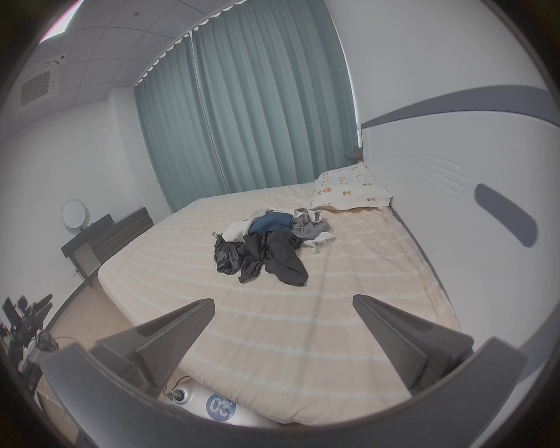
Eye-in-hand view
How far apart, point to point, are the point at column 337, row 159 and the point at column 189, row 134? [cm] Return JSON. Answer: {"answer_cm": 200.7}
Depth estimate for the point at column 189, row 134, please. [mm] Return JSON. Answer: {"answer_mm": 1750}
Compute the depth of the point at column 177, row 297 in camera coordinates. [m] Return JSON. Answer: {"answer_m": 0.451}
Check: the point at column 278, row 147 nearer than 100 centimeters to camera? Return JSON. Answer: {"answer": false}
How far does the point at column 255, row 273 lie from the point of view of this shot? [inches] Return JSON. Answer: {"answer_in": 19.0}
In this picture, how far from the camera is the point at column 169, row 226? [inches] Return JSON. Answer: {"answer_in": 46.1}
